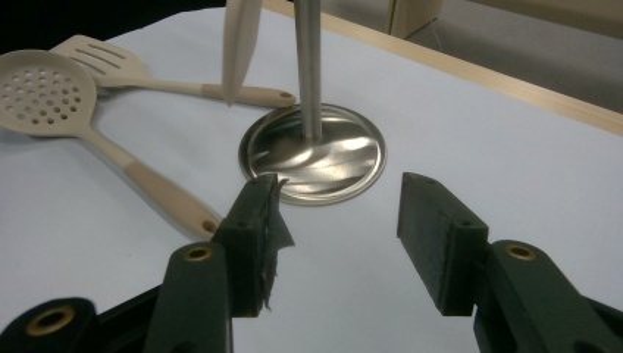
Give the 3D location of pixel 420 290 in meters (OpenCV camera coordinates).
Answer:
(0.079, 0.081, 0.227)

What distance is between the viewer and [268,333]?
210 millimetres

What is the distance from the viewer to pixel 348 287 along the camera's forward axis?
0.230 meters

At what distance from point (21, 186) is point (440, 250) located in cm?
36.9

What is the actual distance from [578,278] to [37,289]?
394mm

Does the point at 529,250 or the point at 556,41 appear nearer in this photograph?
the point at 529,250

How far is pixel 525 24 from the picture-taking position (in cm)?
200.4

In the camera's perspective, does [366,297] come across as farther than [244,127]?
No

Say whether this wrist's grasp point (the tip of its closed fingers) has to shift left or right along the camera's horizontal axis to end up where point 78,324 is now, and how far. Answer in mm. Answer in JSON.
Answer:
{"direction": "left", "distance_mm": 48}

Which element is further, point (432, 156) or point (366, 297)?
point (432, 156)

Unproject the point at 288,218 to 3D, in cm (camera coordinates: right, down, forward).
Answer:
(-1.9, 3.5, 27.0)

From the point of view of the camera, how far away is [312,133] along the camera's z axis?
30.3 centimetres

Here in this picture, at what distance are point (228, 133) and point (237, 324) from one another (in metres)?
0.198

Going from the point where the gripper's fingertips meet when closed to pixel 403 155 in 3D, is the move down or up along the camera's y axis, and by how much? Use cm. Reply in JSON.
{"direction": "up", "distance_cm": 2.8}

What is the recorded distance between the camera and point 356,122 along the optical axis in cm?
34.3

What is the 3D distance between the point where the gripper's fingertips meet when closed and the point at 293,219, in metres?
0.161

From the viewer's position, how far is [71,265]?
0.794 ft

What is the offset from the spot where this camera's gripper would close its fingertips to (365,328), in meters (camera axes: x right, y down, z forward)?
(0.027, 0.094, 0.099)

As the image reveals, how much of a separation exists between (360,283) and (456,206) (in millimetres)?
168

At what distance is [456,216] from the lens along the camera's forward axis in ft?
0.245

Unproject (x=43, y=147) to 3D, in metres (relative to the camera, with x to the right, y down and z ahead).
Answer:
(-0.275, -0.029, 0.325)

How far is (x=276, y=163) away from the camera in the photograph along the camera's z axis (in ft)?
1.005

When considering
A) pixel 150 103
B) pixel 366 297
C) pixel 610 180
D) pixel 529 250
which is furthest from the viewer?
pixel 150 103

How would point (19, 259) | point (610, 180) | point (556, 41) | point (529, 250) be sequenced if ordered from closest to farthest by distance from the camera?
point (529, 250)
point (19, 259)
point (610, 180)
point (556, 41)

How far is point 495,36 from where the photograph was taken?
1905mm

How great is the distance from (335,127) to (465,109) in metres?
0.156

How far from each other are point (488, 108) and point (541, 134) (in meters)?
0.061
